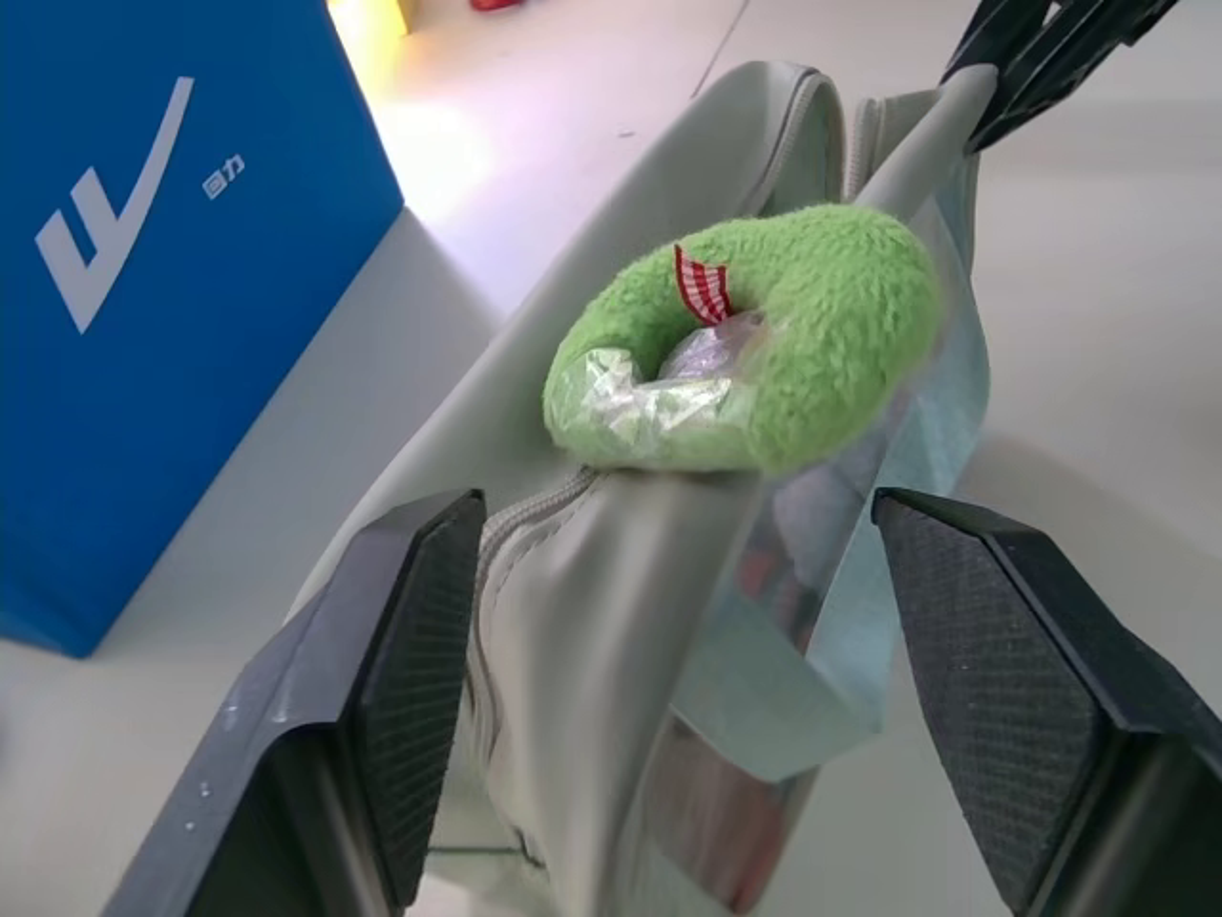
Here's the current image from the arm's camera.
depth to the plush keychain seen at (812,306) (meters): 0.103
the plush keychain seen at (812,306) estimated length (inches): 2.6
